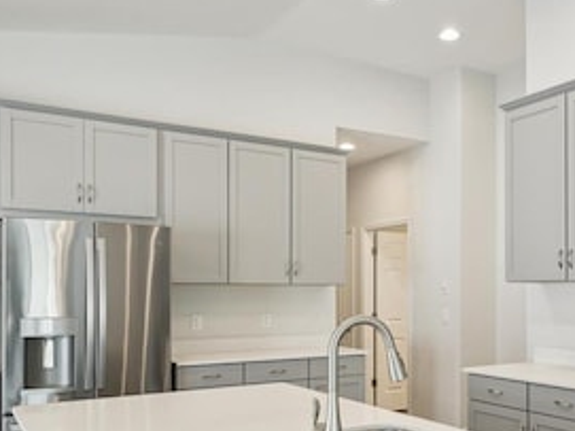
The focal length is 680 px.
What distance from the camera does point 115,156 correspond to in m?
4.53

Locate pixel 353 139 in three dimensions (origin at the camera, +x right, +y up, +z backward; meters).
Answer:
(0.60, 0.66, -6.05)

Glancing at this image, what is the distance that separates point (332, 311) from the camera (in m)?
5.56

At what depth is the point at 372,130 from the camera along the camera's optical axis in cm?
584

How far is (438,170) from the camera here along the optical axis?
594 centimetres

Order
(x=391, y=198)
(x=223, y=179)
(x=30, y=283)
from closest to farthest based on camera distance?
(x=30, y=283), (x=223, y=179), (x=391, y=198)

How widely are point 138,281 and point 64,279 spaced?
1.31ft

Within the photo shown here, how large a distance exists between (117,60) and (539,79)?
281 cm

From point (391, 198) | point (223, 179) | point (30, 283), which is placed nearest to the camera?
point (30, 283)

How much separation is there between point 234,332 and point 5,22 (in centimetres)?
243

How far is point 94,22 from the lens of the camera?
4.65 m

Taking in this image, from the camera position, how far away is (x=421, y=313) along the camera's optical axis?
591 centimetres

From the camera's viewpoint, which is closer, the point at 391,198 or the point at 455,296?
the point at 455,296

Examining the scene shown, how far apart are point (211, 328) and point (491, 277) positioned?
7.83 ft

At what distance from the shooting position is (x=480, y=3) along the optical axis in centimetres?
453

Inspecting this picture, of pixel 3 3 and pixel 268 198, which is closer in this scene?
pixel 3 3

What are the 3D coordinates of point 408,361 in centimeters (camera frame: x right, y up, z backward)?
(113, -137, -614)

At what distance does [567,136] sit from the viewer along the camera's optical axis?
354 centimetres

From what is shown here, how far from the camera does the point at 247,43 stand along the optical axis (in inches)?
214

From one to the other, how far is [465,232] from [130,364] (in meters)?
2.92

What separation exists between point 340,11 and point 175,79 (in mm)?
1269

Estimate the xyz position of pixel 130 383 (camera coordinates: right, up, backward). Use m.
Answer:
(-0.89, -0.98, -4.06)
